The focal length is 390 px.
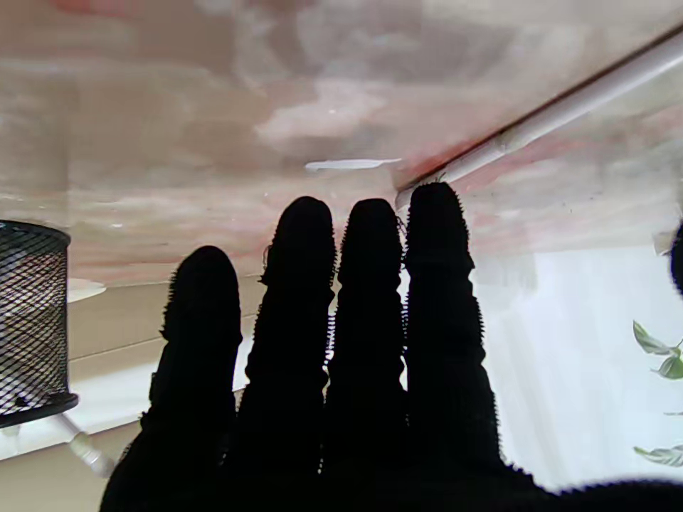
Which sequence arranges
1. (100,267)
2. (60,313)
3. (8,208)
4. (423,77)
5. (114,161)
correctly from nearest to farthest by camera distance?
(423,77) < (114,161) < (8,208) < (60,313) < (100,267)

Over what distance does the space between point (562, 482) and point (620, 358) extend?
0.693 ft

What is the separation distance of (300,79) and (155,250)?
0.25 meters

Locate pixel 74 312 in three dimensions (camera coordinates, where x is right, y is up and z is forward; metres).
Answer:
(-0.273, -0.058, 0.412)

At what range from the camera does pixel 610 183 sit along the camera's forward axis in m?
0.27

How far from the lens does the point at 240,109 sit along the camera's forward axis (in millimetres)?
130

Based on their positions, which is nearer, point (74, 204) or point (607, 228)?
point (74, 204)

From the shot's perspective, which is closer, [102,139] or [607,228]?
[102,139]

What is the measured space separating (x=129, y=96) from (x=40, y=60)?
2.2cm

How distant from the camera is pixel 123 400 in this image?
0.39 m

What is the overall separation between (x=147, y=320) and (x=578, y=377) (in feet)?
1.97

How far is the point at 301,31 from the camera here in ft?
0.32

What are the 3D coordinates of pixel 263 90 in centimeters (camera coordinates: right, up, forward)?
(-2.4, 5.1, 12.1)

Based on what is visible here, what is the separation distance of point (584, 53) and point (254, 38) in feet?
0.32

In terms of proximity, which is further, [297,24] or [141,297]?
[141,297]

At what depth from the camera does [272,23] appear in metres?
0.09

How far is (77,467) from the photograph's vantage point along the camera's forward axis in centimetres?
40.3

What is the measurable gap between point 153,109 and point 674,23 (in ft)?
0.51

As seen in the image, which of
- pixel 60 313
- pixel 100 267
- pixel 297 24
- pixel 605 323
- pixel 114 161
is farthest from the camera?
pixel 605 323

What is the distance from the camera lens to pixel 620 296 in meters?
0.60

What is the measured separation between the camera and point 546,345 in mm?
586

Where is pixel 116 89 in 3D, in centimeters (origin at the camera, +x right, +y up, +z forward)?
(-6.3, 4.7, 11.2)

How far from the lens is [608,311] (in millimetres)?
599
